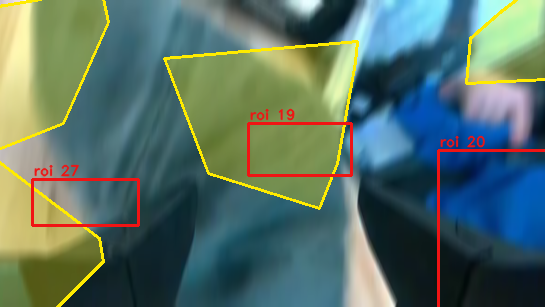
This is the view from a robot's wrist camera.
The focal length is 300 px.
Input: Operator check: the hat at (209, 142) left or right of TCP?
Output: left
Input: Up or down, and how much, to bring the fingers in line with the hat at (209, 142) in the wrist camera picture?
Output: 0.5 inches up
